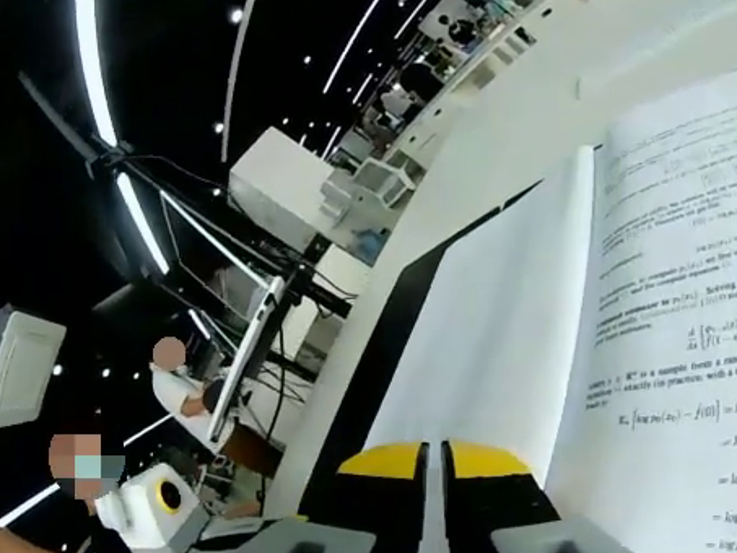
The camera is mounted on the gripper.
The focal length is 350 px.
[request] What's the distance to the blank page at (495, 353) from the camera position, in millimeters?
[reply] 164 millimeters.
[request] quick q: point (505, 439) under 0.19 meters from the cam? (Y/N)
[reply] Y.
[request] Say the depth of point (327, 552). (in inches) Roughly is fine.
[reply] 2 inches.
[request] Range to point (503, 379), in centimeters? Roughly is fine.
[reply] 14 centimeters.
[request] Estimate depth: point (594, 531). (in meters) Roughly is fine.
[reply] 0.04 meters.
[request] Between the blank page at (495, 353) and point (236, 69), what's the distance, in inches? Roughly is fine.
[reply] 149 inches.
